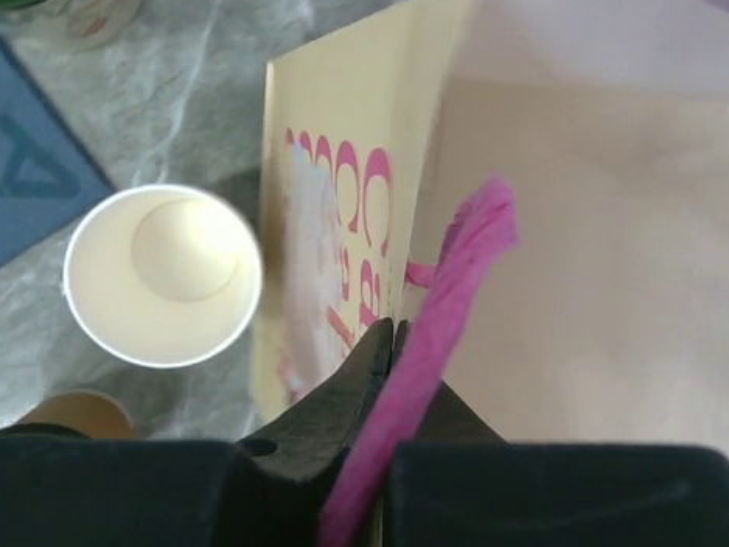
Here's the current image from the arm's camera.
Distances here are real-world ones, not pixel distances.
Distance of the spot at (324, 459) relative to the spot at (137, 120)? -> Around 14.4 in, point to point.
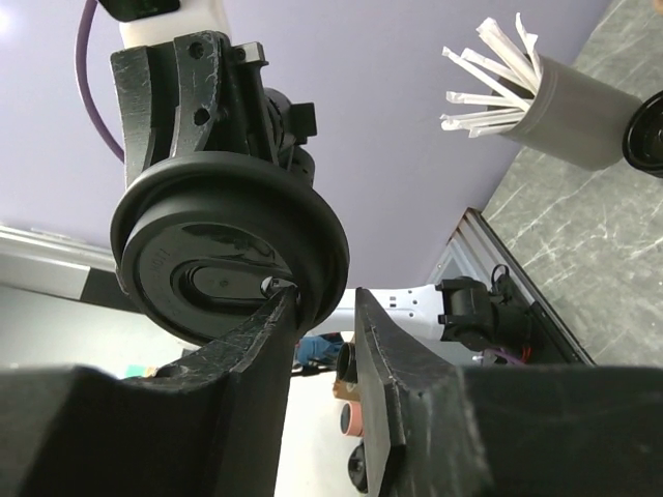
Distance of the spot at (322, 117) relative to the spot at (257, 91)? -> Around 19.2 in, point to point.
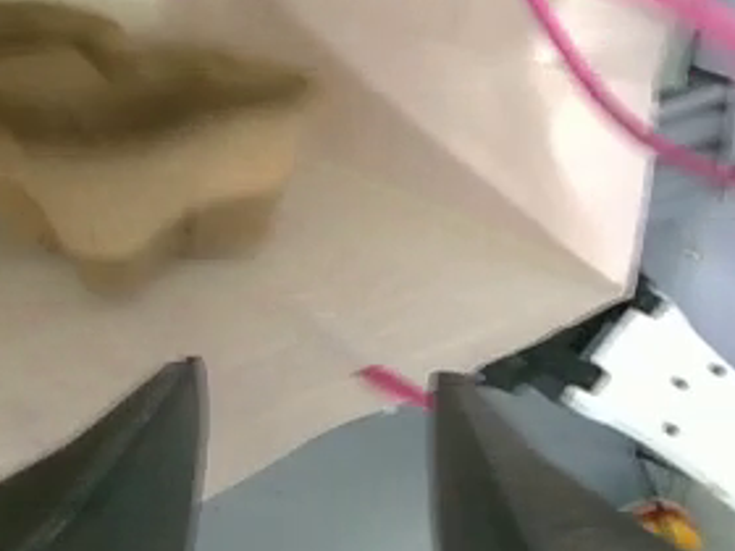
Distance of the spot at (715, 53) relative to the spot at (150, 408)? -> Around 27.2 in, point to point.
